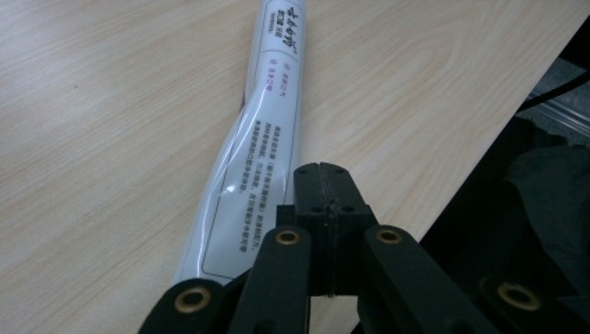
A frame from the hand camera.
Please report the distance between the lens and the toothpaste tube near column 260, row 131. Measure in centimeters. Answer: 12.4 cm
the surface at column 192, row 31 or the surface at column 138, row 118 nearer to camera Answer: The surface at column 138, row 118
From this vantage point, how far off is the surface at column 533, row 302 in centimeters? Answer: 5.5 cm
Need depth of the surface at column 573, row 177 from the camera. Measure in centimeters. Answer: 25.2 cm
Of the surface at column 89, row 137 and the surface at column 66, row 277, which sits deeper in the scene? Answer: The surface at column 89, row 137
Distance from camera to the surface at column 52, row 304: does it exceed 5 cm? True or false? Answer: True
